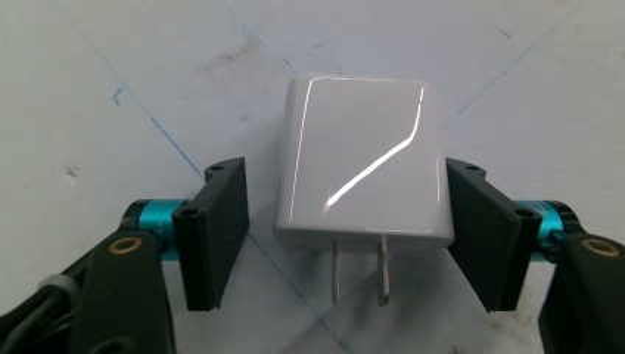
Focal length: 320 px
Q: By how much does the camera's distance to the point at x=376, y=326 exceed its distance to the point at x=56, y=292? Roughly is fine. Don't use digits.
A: Thirty-six millimetres
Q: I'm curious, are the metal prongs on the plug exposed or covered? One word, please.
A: Exposed
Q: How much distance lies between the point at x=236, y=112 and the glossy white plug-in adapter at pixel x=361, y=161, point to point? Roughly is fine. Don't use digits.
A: Sixty-four millimetres
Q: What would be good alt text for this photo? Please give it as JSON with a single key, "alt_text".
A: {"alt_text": "A shiny white two-prong plug adapter between the black fingers of a gripper, over a pale surface with blue lines"}
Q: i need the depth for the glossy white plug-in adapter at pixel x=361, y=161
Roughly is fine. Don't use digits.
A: Eighty millimetres
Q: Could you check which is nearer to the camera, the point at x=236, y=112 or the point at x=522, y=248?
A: The point at x=522, y=248
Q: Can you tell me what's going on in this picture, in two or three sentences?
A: A glossy white two-prong power adapter sits between the two black fingers of a gripper, which have teal parts at their joints. Its metal prongs point toward the camera. Below is a pale, slightly scuffed surface marked with thin blue lines.
